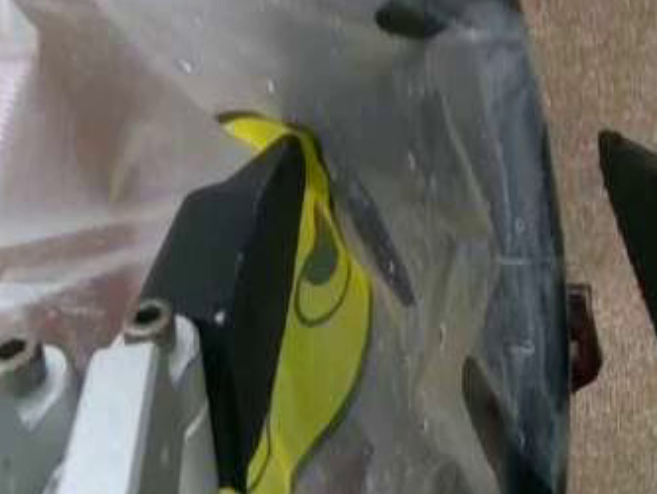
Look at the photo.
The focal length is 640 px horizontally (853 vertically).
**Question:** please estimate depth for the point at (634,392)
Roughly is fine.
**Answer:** 30 cm.

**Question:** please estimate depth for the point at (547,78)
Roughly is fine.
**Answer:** 31 cm.

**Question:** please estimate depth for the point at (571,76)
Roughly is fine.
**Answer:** 31 cm.

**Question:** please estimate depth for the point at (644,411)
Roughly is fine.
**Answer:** 30 cm.

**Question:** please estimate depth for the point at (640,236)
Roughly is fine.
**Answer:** 12 cm.

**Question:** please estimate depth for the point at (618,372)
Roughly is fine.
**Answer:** 30 cm.

